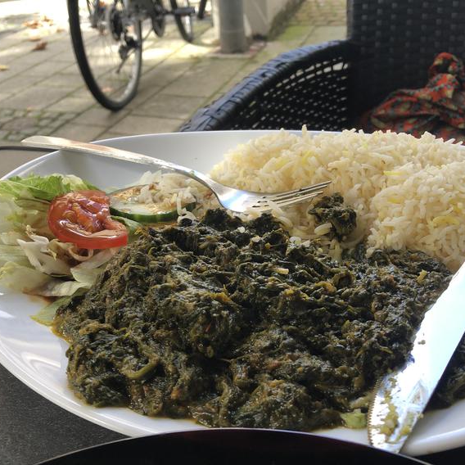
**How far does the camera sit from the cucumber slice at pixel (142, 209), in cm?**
55.7 cm

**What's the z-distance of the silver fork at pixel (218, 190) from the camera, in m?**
0.575 m

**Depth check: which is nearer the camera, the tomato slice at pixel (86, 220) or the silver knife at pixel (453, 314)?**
the silver knife

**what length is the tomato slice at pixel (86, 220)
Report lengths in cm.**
5.0 cm

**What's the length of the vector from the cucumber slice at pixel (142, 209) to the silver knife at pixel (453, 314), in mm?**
216 mm

